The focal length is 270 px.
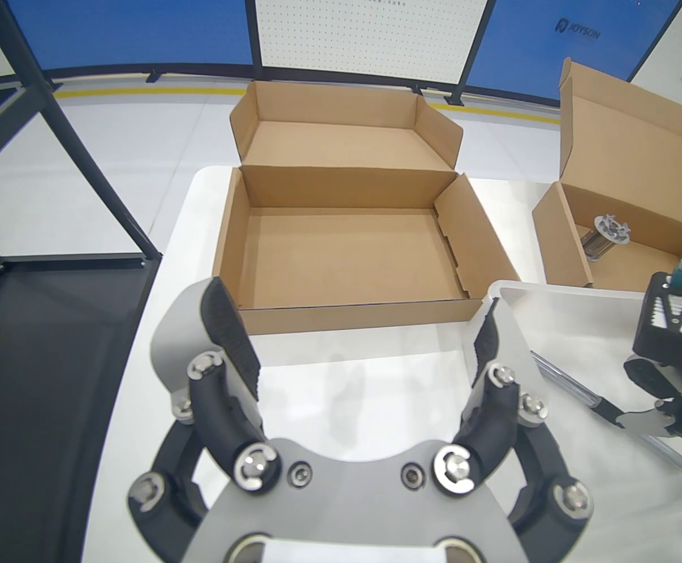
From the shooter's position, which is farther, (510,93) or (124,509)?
(510,93)

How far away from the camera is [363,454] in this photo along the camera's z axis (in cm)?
24.9

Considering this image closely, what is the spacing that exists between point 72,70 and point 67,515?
243.6 centimetres

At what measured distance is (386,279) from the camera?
1.186 feet

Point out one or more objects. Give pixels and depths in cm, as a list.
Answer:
- desk (336,372): 28.9 cm

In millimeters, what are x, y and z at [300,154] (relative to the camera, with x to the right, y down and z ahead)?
(-60, -189, 404)

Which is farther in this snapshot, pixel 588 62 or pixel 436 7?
pixel 588 62

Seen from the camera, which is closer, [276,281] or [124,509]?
[124,509]

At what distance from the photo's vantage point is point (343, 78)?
5.889 ft

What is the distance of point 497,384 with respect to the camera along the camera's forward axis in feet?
0.25

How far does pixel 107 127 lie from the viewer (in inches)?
56.92

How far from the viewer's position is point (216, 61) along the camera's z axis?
1608mm

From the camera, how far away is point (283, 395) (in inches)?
10.68

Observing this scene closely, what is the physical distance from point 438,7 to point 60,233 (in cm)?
232.0

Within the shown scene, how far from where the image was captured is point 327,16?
1.54 m

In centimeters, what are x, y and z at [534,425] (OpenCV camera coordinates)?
(5.6, 4.2, 7.4)

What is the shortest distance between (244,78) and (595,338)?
2.16 metres

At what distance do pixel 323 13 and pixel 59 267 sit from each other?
188.1 centimetres
